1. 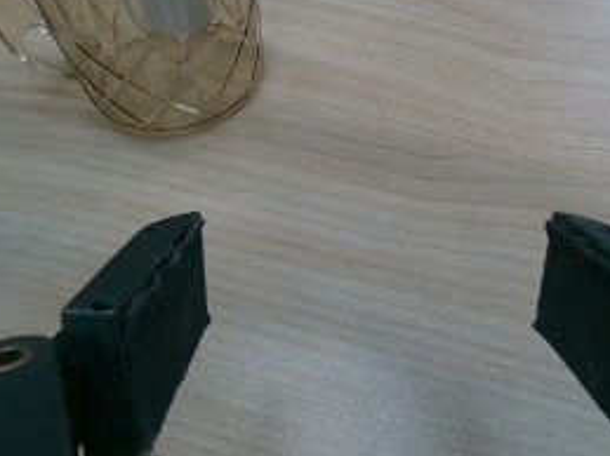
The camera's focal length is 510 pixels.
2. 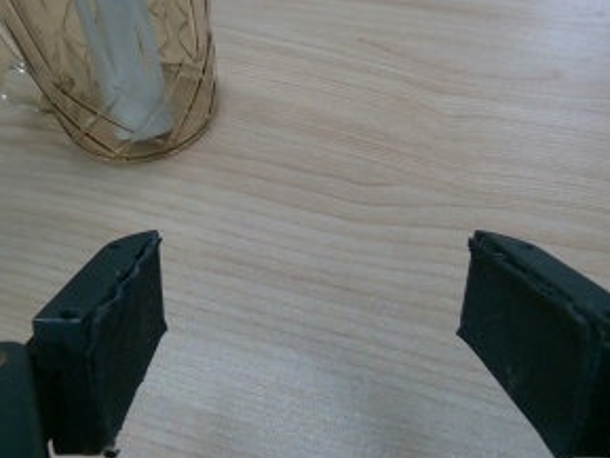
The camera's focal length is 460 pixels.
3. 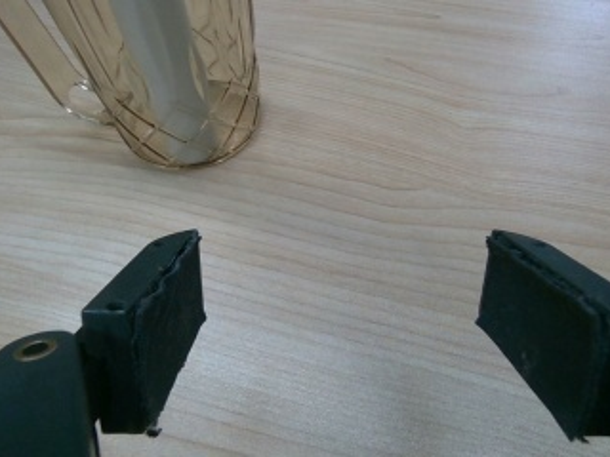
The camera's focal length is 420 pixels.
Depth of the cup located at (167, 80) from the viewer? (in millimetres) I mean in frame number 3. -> 160
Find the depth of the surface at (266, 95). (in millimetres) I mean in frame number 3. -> 225
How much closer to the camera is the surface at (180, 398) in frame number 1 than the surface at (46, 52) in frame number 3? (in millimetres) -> 47
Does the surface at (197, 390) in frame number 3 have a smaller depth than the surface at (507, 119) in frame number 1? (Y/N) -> Y
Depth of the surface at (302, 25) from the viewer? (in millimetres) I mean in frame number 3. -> 266
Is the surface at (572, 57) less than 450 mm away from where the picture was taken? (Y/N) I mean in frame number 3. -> Y
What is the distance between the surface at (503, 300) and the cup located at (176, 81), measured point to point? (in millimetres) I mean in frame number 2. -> 138
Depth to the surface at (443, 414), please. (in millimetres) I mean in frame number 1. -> 131
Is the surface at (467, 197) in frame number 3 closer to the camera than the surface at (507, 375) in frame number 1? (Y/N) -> N
